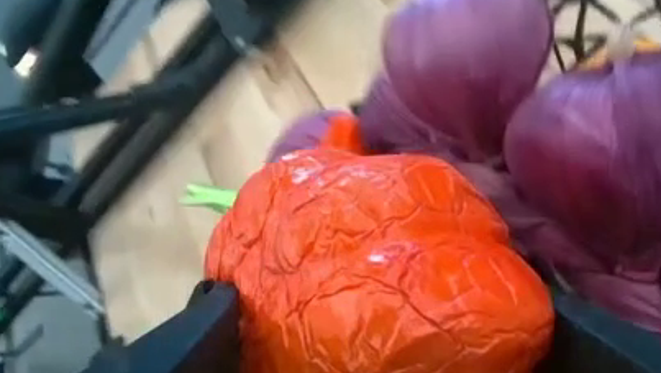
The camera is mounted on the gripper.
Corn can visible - No
